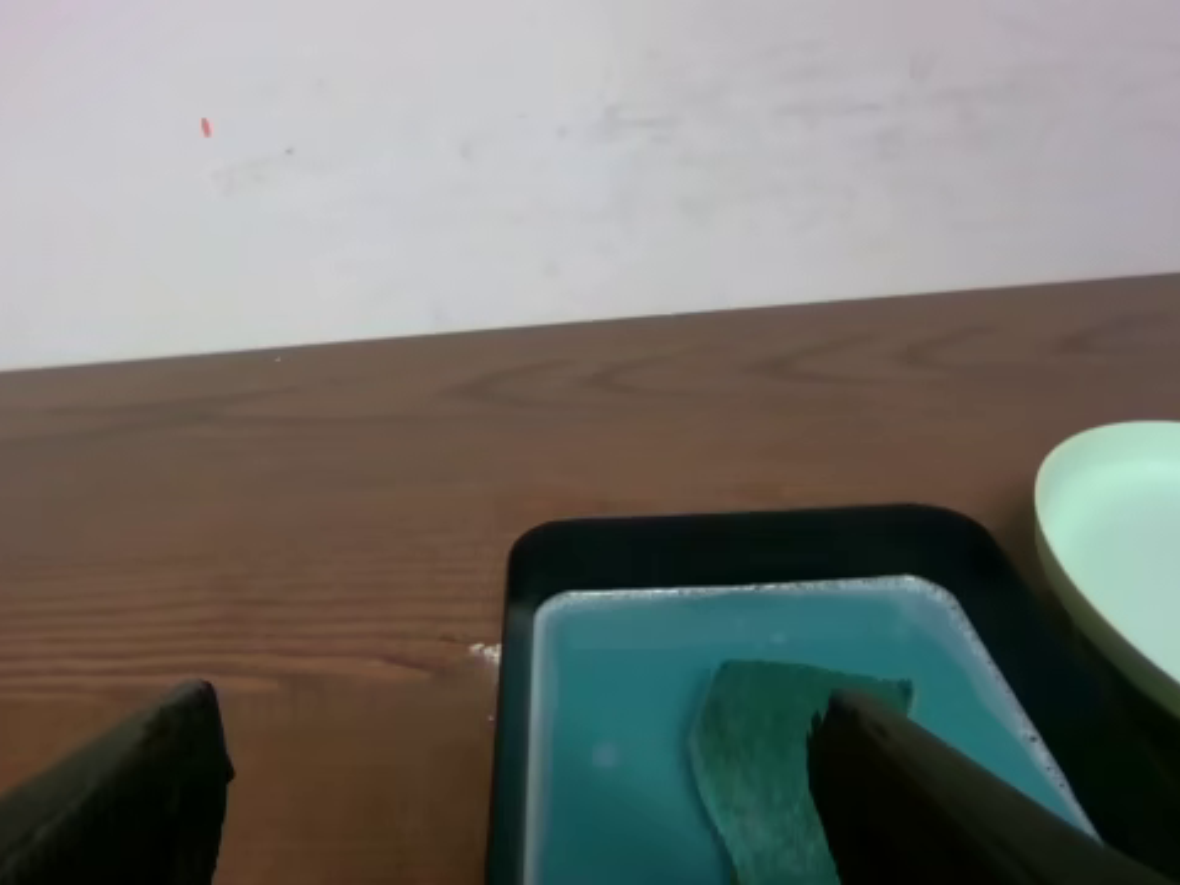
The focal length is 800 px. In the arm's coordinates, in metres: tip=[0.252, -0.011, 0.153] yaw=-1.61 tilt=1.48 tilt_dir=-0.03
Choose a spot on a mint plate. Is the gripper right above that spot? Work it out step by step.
Mint plate: pixel (1178, 554)
Spot straight below the gripper: below the image
Gap right in the image: about 0.247 m
Gap up in the image: about 0.178 m
Image right, in the arm's axes = (cos(yaw), sin(yaw)) = (cos(-1.61), sin(-1.61)) = (-0.039, -0.999)
Image up, in the arm's axes = (-sin(yaw), cos(yaw)) = (0.999, -0.039)
Move = gap right * image right + gap up * image up = 0.247 * (-0.039, -0.999) + 0.178 * (0.999, -0.039) = (0.168, -0.254) m
Target = tip + move = (0.252, -0.011) + (0.168, -0.254) = (0.420, -0.265) m
Length of the move = sqrt(0.168^2 + (-0.254)^2) = 0.305 m
Lined up (within 0.02 m)? 0.305 >= 0.02, so no
